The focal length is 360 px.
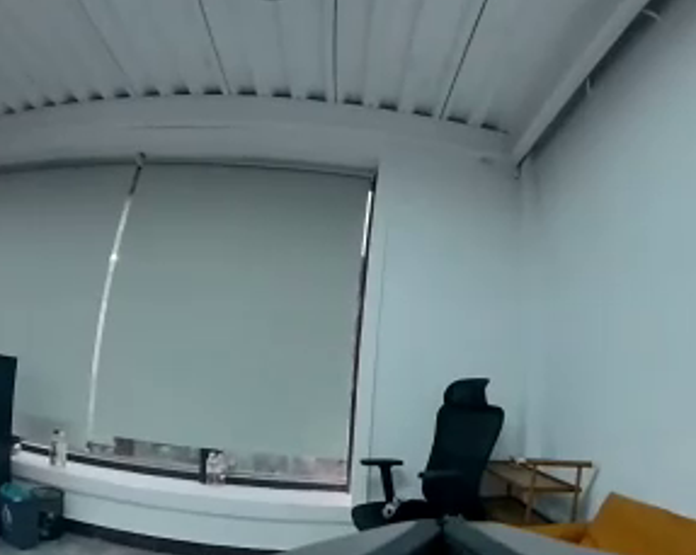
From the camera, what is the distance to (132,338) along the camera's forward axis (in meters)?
2.20

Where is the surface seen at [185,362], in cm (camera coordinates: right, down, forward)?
(-99.1, 48.1, 215.1)

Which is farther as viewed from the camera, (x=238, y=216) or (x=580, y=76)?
(x=238, y=216)

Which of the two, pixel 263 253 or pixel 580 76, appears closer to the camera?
pixel 580 76

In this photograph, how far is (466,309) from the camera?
2068 mm

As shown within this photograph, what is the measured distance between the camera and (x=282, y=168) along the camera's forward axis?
252.2 centimetres

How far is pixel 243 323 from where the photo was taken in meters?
2.21

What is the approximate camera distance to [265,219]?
2.41m

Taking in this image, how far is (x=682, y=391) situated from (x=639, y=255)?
577 mm

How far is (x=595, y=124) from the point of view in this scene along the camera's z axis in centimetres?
157.1

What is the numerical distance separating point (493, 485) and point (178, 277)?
2285mm

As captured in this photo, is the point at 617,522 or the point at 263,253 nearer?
the point at 617,522

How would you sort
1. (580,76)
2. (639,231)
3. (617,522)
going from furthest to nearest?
(580,76) > (639,231) > (617,522)

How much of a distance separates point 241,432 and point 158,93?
2245mm

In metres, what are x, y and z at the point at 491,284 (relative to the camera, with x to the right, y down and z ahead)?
(0.860, 0.027, 2.112)

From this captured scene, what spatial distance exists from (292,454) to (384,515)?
737mm

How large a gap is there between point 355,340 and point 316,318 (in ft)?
0.88

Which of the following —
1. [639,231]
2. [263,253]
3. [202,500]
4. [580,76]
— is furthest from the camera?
[263,253]

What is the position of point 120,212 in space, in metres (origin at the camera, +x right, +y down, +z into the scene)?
(-1.560, -0.480, 2.442)

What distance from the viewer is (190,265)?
2.33 m

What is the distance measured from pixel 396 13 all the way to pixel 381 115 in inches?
27.76

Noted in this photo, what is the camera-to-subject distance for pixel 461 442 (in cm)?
162.1

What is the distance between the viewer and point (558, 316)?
1.70m
